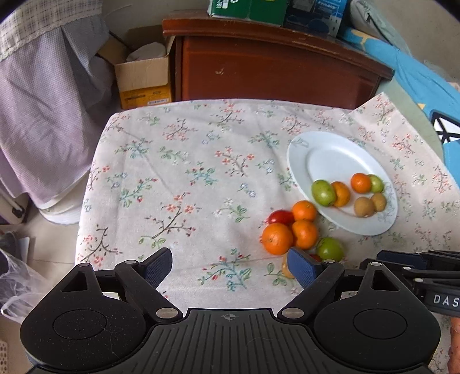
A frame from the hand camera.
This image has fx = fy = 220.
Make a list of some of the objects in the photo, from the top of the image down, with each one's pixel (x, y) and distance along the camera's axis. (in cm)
1. brown wooden cabinet: [214, 58], 29.9 cm
2. cardboard box: [143, 83], 41.0 cm
3. white plate: [312, 156], 31.6 cm
4. orange fruit: [361, 183], 26.9 cm
5. green fruit: [377, 186], 27.1 cm
6. green fruit: [322, 192], 23.6 cm
7. orange fruit: [343, 193], 24.5 cm
8. brown round fruit: [379, 200], 25.6 cm
9. brown round fruit: [363, 207], 24.5 cm
10. orange fruit: [304, 209], 23.4 cm
11. red fruit: [286, 217], 23.0 cm
12. orange fruit: [306, 233], 21.1 cm
13. orange fruit: [277, 238], 20.6 cm
14. green fruit: [327, 248], 20.6 cm
15. brown round fruit: [285, 272], 19.8 cm

